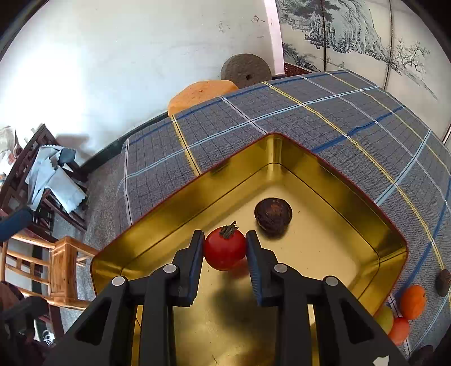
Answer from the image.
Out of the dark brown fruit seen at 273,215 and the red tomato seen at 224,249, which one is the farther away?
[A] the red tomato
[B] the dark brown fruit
B
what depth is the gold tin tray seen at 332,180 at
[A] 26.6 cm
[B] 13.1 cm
B
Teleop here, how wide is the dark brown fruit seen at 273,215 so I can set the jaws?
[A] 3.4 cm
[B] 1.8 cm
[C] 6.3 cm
A
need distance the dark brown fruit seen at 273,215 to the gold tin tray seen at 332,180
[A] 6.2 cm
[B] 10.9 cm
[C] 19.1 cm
A
